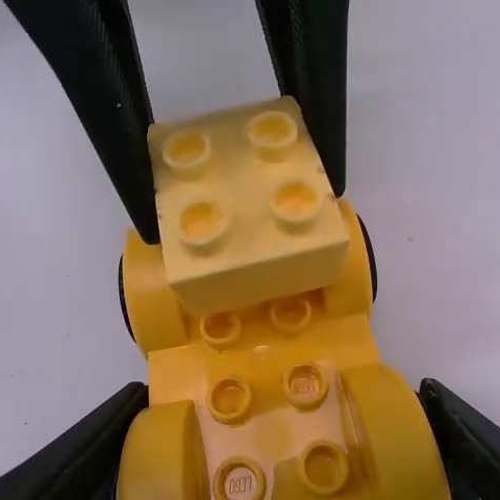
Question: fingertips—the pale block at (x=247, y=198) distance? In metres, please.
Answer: 0.050 m.

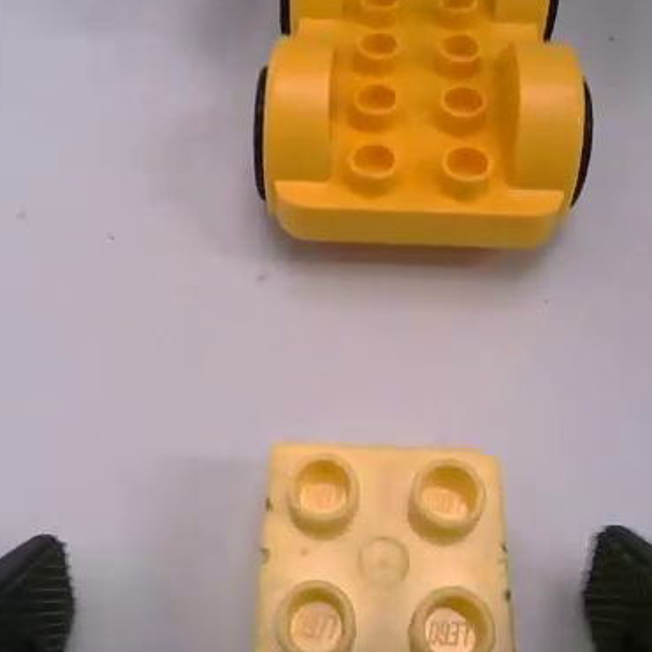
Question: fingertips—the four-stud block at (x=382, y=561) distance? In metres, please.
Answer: 0.013 m.

